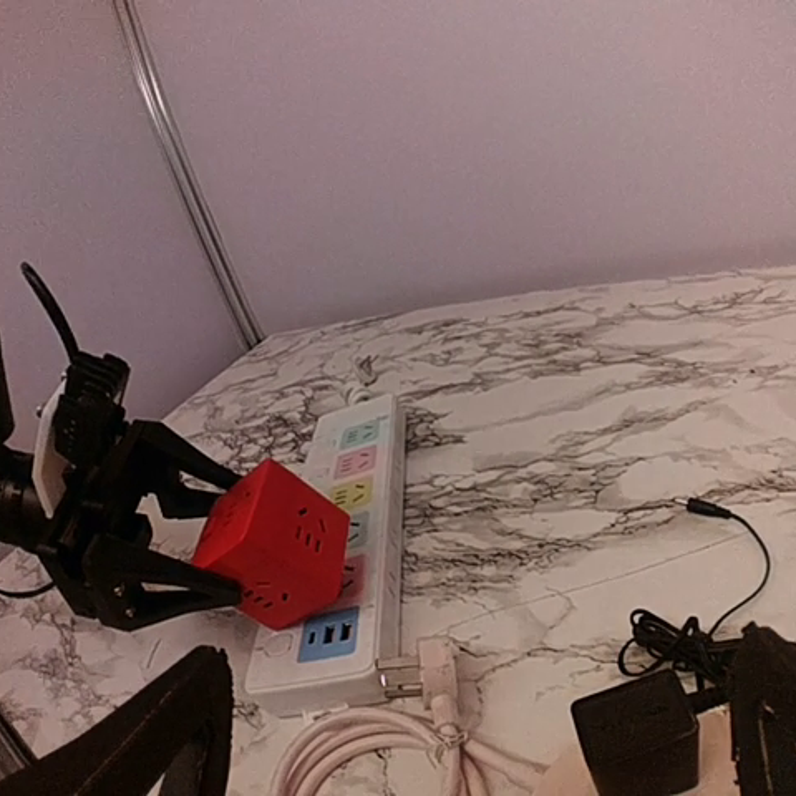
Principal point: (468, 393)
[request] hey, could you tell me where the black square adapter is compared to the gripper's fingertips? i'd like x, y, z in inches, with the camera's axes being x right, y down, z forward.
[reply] [1.9, 1.8, 1.9]
